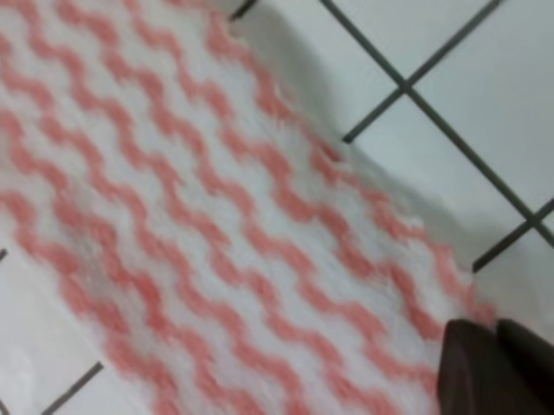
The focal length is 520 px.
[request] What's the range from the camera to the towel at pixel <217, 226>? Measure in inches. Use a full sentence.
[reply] The distance from the camera to the towel at pixel <217, 226> is 6.1 inches.
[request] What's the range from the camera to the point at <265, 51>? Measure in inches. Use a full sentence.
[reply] The distance from the camera to the point at <265, 51> is 6.1 inches.
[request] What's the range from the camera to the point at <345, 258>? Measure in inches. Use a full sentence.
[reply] The distance from the camera to the point at <345, 258> is 5.8 inches.
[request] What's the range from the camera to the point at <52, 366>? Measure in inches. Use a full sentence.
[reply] The distance from the camera to the point at <52, 366> is 6.8 inches.
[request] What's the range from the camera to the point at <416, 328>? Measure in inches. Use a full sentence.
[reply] The distance from the camera to the point at <416, 328> is 5.7 inches.
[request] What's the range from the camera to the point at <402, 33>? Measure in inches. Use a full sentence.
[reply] The distance from the camera to the point at <402, 33> is 5.8 inches.
